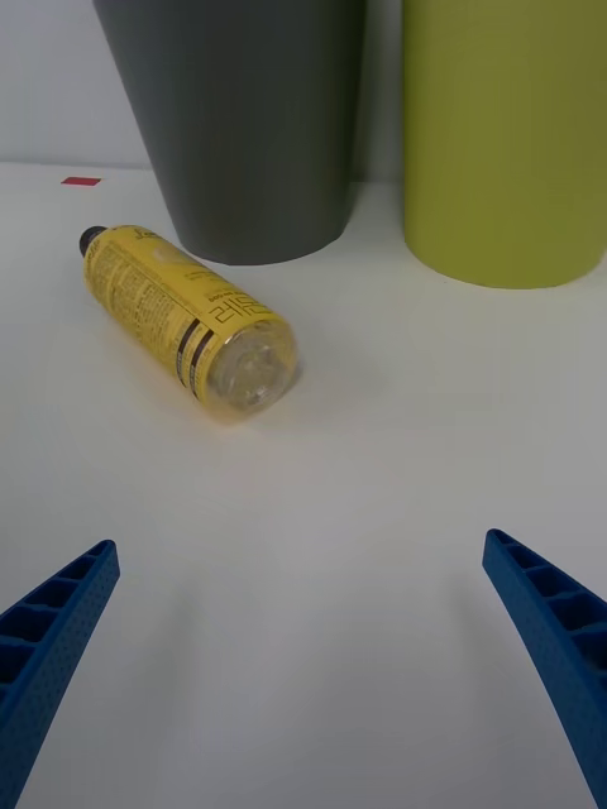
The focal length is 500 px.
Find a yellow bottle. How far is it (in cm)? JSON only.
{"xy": [230, 352], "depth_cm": 24.8}
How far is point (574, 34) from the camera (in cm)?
24.3
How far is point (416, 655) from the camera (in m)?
0.195
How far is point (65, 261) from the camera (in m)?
0.431
